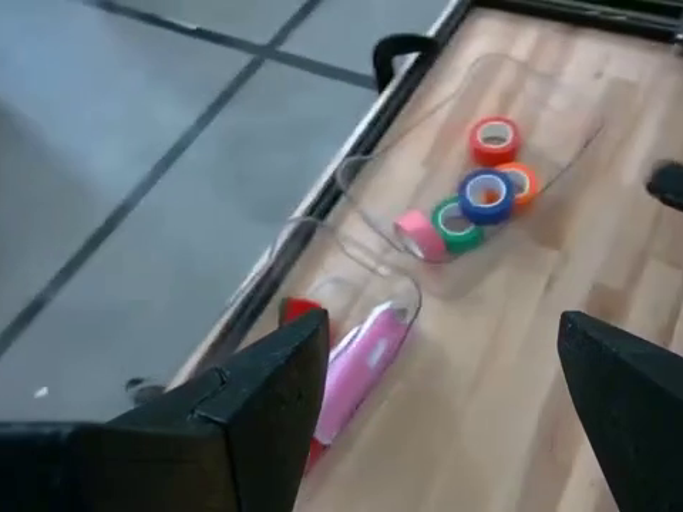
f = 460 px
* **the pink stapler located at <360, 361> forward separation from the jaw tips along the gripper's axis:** 9.8 inches
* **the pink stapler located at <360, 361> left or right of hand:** left
